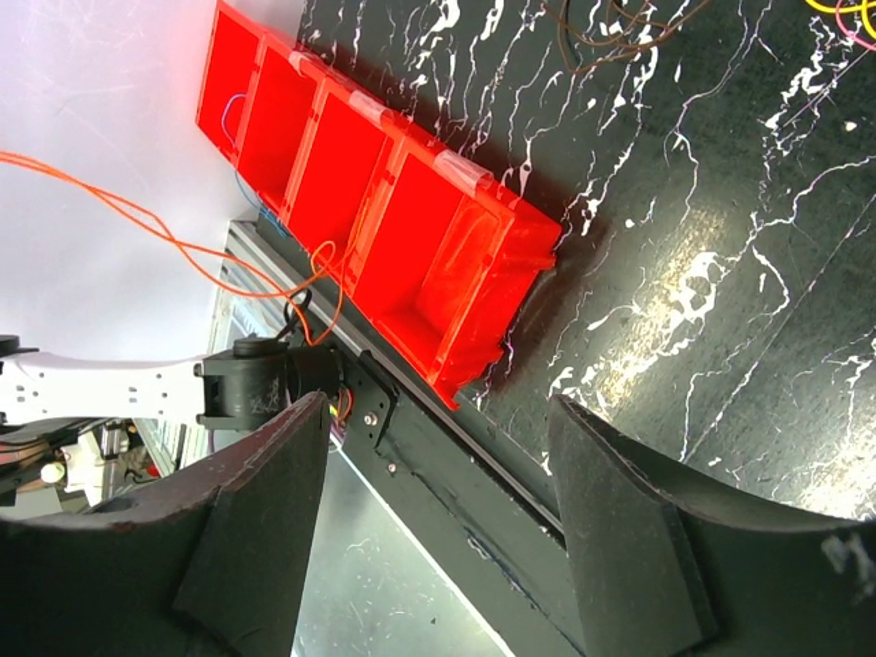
How far to go forward till I'm level with the red tray at (442, 247)?
approx. 28.5 cm
